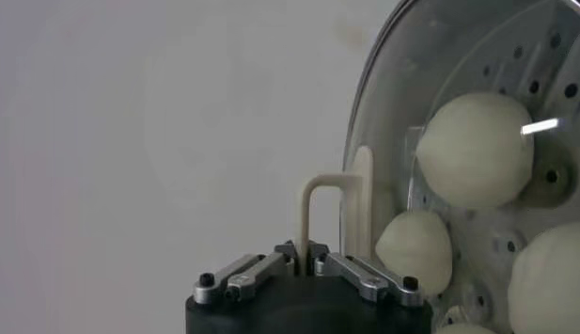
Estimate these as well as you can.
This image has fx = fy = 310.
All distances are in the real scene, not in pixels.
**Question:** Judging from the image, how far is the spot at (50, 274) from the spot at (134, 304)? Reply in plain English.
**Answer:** Roughly 13.0 centimeters.

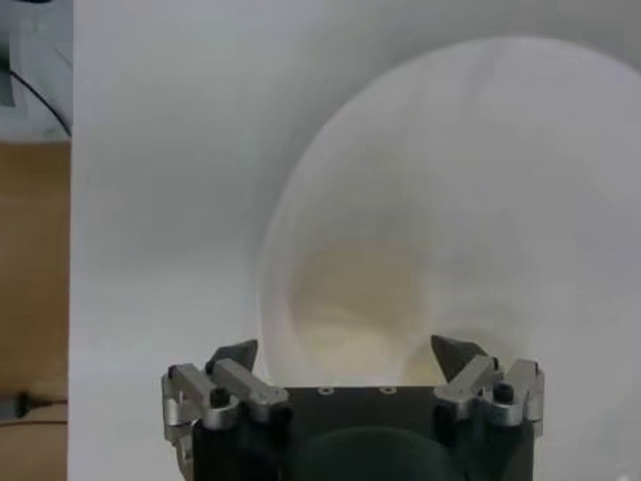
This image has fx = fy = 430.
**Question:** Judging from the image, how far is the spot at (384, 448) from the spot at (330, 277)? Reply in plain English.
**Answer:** Roughly 15.1 centimeters.

